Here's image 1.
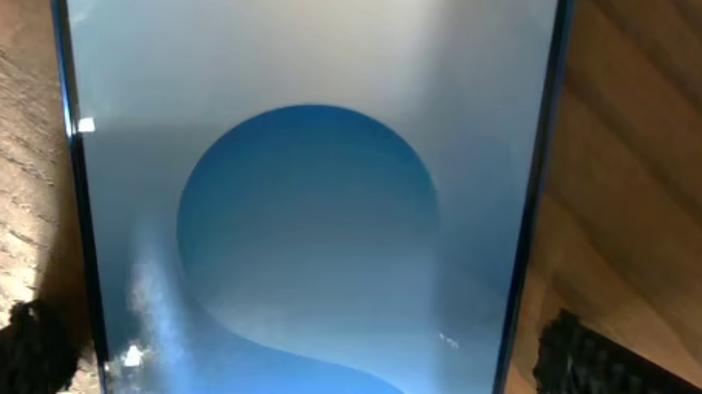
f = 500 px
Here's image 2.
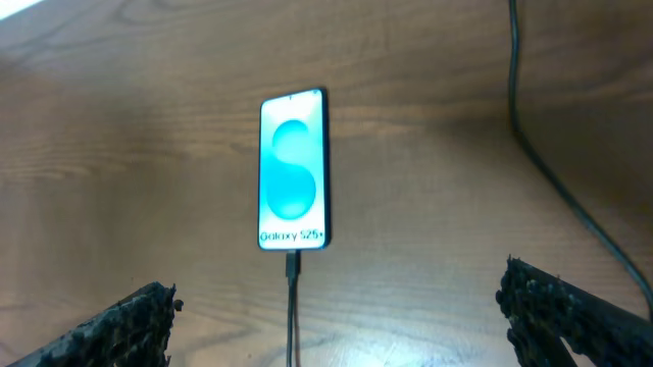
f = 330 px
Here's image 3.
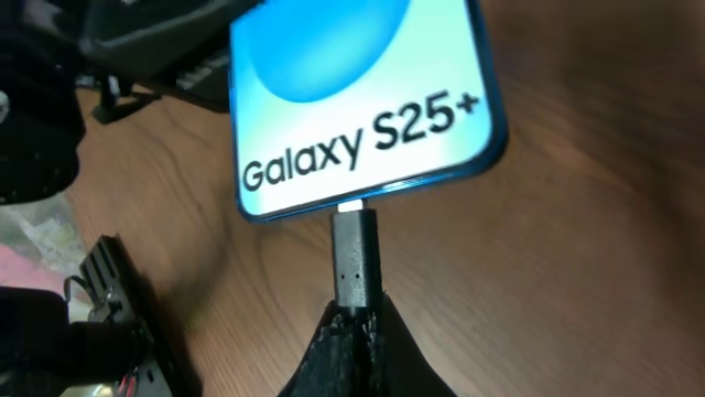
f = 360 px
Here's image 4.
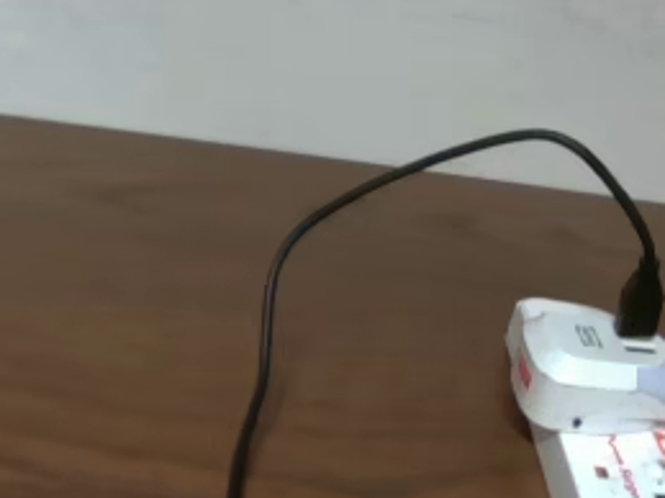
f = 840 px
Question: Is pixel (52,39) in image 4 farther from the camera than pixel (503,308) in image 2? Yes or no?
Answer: yes

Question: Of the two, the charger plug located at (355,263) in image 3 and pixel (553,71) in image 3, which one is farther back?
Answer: pixel (553,71) in image 3

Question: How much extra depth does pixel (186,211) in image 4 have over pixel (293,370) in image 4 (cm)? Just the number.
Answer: 12.5

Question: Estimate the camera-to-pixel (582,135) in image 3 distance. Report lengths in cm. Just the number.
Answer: 28.0

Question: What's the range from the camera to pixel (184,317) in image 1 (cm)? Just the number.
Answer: 8.7

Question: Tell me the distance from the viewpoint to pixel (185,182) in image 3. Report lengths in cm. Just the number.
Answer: 50.8

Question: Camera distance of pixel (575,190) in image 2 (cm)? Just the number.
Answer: 24.0

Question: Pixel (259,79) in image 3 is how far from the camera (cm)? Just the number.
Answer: 10.6

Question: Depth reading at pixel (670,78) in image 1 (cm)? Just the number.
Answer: 9.4

